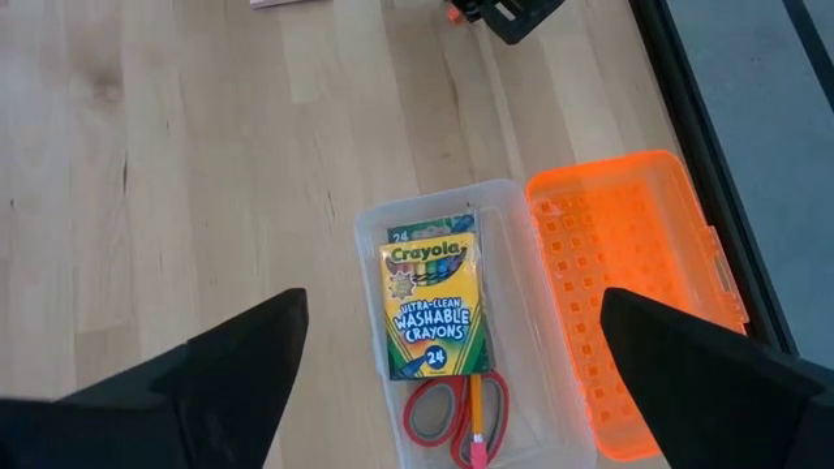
Along where the gripper points, the separation between its tips and the yellow-green crayon box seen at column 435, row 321 is 0.158 m.
The approach-axis offset between the TCP and the orange lid seen at column 627, row 236 is 0.237 m.
In the end effector frame, the vertical misalignment between the approach axis and the yellow-green crayon box is 0.103 m down.
The lateral move that lines the hand up with the orange lid seen at column 627, row 236 is 0.169 m to the right.
The distance from the fingertips to the red-handled scissors is 0.226 m.
